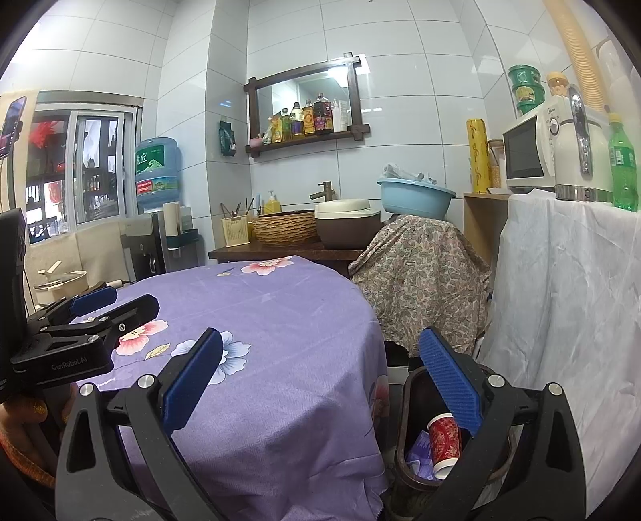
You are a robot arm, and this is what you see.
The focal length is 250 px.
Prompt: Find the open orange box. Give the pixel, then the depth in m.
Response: The camera can't see the open orange box from here.

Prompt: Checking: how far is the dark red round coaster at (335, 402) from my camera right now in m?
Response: There isn't a dark red round coaster in this view.

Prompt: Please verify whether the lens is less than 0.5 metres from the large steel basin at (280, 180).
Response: I don't see any large steel basin in this image.

